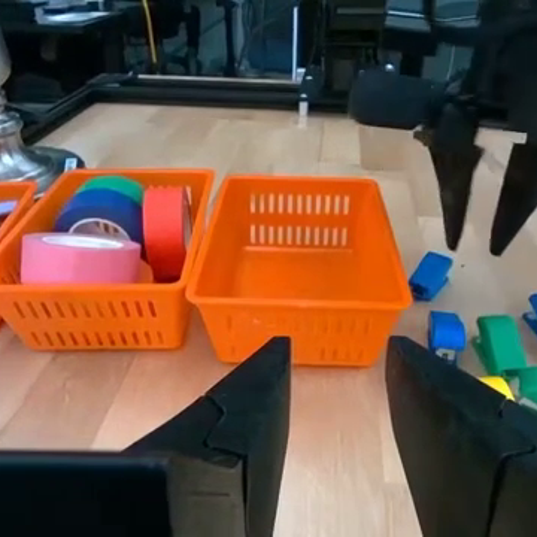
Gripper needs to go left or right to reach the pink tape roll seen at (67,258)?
left
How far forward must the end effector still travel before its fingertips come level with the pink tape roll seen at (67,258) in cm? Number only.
15.2
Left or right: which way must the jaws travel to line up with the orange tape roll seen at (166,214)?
left
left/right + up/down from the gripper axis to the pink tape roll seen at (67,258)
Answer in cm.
left 13.3, down 2.6
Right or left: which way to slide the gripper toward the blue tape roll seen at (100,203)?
left
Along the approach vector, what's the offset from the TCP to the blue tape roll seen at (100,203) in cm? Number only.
22.0
